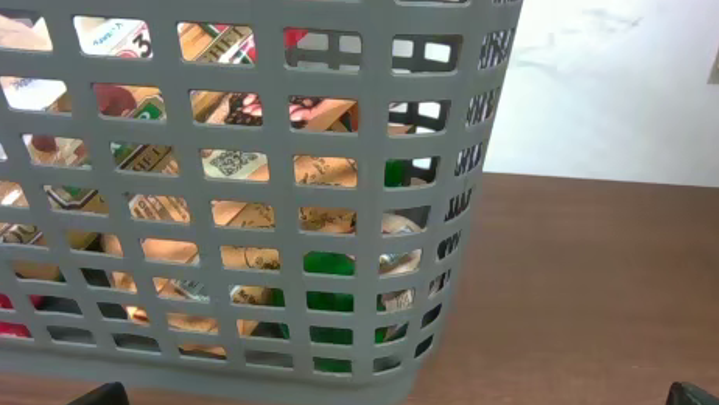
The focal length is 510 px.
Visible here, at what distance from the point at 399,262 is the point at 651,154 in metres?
0.48

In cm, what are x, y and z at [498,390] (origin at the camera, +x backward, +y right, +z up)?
(-31.1, 8.9, -12.0)

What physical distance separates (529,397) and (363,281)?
15.7 centimetres

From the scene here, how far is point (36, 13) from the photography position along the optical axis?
18.2 cm

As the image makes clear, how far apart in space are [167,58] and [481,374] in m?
0.26

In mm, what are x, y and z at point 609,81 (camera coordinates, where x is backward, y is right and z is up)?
(-544, 279, 135)

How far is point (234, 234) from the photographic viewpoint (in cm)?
22.2

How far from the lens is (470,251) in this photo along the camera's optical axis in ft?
1.49

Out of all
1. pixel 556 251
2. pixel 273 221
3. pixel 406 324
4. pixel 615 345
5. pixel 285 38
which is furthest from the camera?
pixel 556 251

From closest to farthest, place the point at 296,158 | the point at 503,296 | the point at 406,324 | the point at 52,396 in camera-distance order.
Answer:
the point at 296,158 < the point at 406,324 < the point at 52,396 < the point at 503,296

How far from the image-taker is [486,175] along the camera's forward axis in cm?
60.2

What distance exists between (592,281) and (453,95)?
30.1cm

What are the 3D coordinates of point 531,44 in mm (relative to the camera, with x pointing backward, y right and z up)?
(-538, 187, 171)

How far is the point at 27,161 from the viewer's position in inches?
8.56

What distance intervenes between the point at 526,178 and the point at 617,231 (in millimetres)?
138

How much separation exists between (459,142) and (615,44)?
42.7 cm

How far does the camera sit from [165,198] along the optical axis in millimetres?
231

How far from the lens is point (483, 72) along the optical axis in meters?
0.19

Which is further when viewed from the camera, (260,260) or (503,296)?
(503,296)

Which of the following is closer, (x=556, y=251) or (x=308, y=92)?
(x=308, y=92)

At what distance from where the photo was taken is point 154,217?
23.2cm

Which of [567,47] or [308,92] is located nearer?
[308,92]

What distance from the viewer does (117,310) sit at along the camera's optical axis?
0.916 feet
